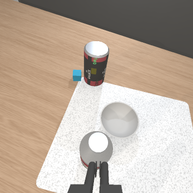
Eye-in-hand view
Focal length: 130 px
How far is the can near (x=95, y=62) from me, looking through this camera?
33.5 cm.
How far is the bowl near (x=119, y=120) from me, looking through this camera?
35.7 cm.
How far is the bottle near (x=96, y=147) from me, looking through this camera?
19.6 cm.
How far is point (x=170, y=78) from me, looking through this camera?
47.0 cm.
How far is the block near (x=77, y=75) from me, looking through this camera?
40.6 cm.
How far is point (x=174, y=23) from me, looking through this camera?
55.6 cm.
